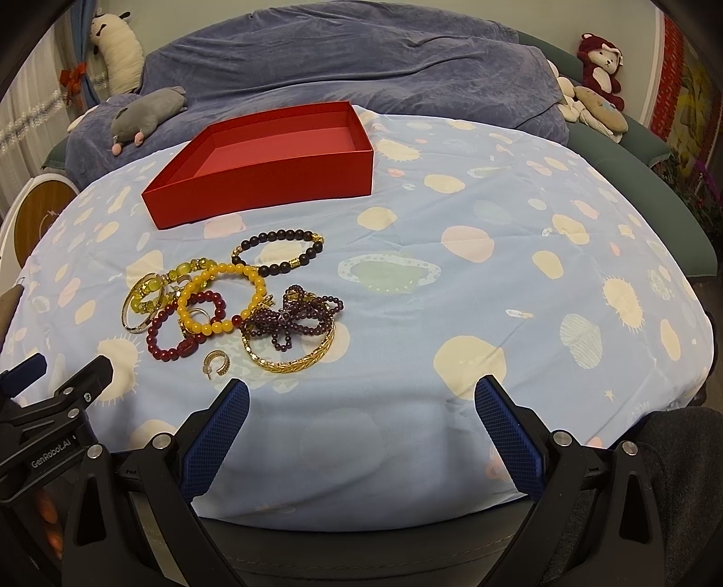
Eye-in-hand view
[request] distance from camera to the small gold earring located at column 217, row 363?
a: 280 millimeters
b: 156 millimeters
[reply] b
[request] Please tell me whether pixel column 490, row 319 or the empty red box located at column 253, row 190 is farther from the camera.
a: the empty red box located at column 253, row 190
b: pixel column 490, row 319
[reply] a
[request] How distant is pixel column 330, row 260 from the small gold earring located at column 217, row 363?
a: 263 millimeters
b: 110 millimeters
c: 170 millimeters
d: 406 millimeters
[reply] b
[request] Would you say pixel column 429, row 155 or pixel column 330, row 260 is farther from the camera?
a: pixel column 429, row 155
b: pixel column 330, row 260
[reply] a
